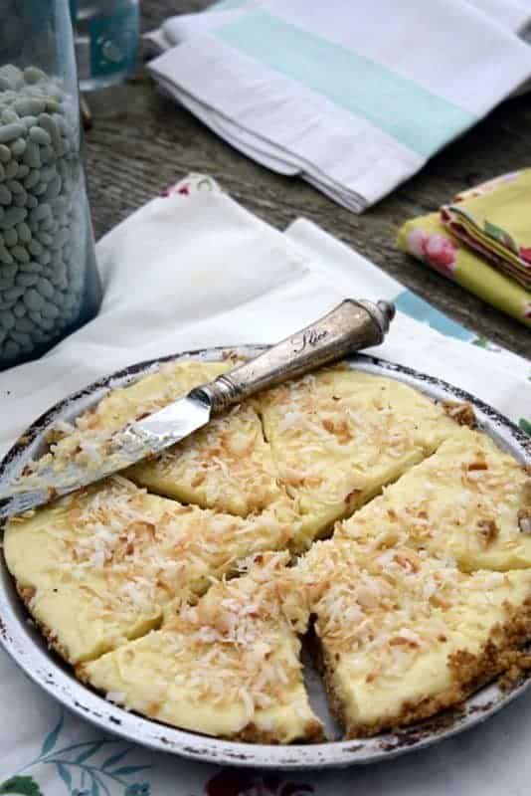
Give the depth of point (x=112, y=461) relative to the camera. I need it in m. Just the number. Answer: 0.682
What depth does the camera see the ornate knife handle at (x=303, y=352) at? I need it in m. Just the number. Answer: 0.736
Find the distance between point (x=163, y=497) and the camera. I need it in m. Just the number. Answer: 0.695
